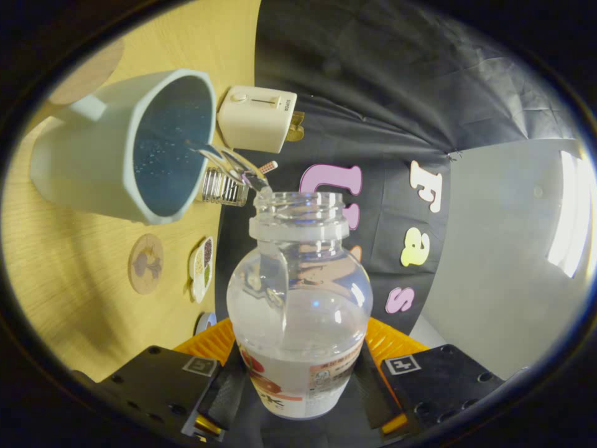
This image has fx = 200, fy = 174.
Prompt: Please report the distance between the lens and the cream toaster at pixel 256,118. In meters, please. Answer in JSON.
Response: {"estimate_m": 0.351}

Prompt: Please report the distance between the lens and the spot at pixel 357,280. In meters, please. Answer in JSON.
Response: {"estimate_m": 0.082}

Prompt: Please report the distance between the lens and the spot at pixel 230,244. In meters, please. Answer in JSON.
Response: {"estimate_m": 0.778}

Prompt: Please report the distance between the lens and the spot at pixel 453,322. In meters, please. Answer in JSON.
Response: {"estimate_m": 1.089}

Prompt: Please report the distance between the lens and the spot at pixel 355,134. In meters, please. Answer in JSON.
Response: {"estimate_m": 0.913}

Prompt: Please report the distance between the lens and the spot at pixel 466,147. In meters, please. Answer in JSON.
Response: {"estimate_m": 0.924}

